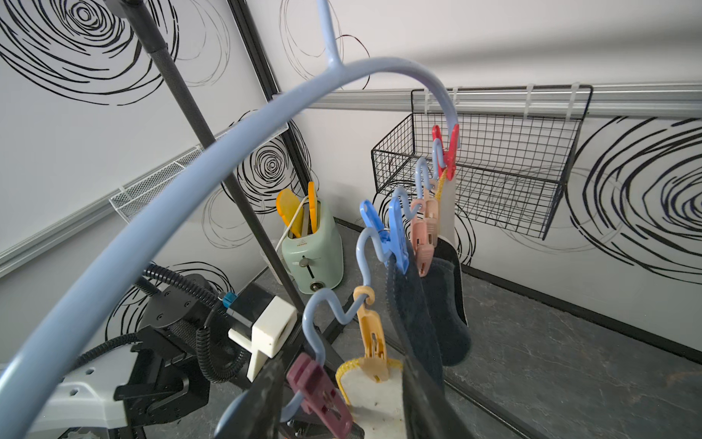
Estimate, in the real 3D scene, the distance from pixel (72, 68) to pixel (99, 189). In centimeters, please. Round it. Around 22 cm.
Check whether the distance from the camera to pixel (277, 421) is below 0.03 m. No.
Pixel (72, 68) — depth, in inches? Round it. Around 19 in.
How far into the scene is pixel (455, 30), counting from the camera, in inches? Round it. Around 16 in.
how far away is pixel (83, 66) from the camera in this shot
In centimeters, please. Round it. Around 48 cm.
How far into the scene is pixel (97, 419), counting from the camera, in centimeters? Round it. Around 24 cm.
